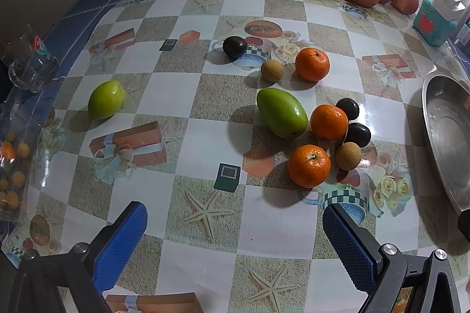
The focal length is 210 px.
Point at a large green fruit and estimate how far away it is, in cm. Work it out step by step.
Position in the image: (282, 112)
Edge pixels: (265, 122), (297, 100)
Size in pixels = √((297 − 265)² + (122 − 100)²) = 39 px
True size ≈ 3.6 cm
Depth = focal length × true size ÷ size in pixels = 210 × 3.6 ÷ 39 = 19.4 cm
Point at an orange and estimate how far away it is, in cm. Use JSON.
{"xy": [308, 165], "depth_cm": 16.0}
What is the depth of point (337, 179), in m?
0.181
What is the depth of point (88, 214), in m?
0.180
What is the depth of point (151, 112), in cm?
22.4
